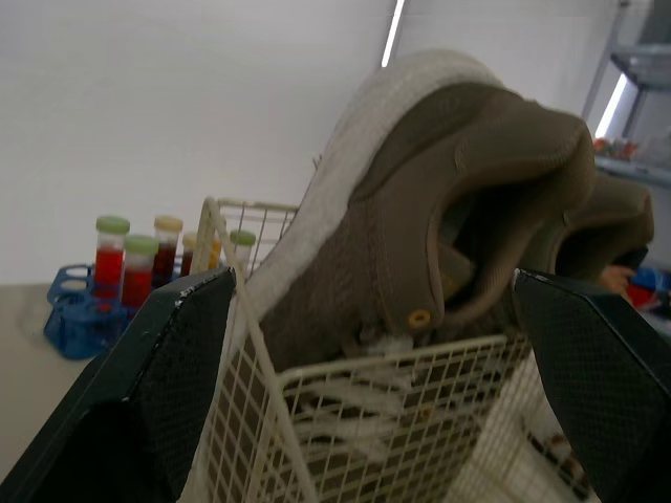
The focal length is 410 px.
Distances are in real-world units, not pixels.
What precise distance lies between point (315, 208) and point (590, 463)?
131 mm

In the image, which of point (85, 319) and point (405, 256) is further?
point (85, 319)

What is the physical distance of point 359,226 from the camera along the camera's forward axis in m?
0.156

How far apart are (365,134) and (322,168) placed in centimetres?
2.6

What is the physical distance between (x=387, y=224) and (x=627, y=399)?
0.093 m

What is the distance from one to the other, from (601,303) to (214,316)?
0.073m

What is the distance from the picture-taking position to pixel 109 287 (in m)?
0.451

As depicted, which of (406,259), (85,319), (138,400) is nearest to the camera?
(138,400)

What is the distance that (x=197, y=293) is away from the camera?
77mm

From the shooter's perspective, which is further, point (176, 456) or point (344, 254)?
point (344, 254)

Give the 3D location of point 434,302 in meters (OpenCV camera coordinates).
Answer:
(0.033, 0.017, 0.140)

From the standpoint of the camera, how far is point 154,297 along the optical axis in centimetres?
7.4

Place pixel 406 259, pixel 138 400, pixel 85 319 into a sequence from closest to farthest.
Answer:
1. pixel 138 400
2. pixel 406 259
3. pixel 85 319

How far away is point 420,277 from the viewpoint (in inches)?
5.38

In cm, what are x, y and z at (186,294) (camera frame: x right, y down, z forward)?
(-2.7, 0.8, 7.3)

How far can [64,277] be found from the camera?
0.462m

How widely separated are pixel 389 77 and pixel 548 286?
0.127 meters

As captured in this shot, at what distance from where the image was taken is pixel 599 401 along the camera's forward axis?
69mm

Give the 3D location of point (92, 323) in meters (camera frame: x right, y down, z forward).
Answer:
(-0.257, 0.076, 0.429)

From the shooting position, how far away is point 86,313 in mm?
426

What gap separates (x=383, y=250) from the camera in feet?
0.473

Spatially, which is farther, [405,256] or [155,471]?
[405,256]
